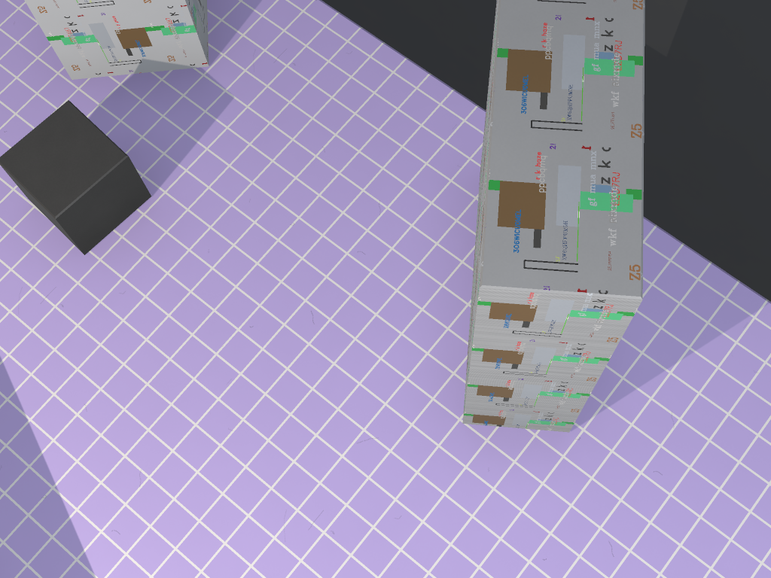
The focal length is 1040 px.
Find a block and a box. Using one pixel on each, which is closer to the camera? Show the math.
Block: pixel (76, 176), depth ≈ 57.4 cm
Box: pixel (556, 209), depth ≈ 38.2 cm
Comparison: 38.2 < 57.4
Answer: box
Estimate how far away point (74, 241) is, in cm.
59.5
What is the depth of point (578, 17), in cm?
41.1
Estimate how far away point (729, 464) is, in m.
0.556
